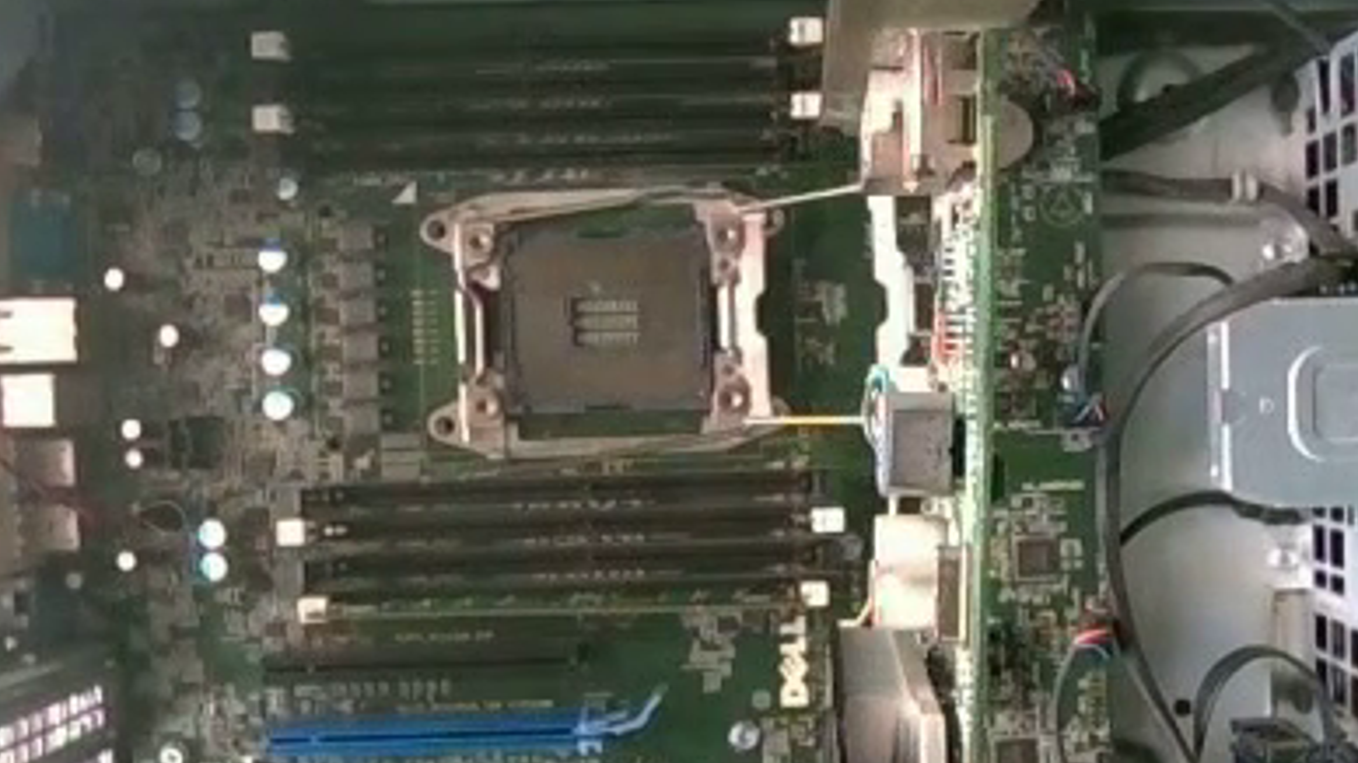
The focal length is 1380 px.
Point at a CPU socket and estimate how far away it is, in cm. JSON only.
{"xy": [610, 334], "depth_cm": 39.6}
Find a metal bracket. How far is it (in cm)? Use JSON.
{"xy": [1349, 400], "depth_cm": 32.4}
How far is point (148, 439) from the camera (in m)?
0.39
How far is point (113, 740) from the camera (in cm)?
39.1
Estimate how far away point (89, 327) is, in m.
0.38
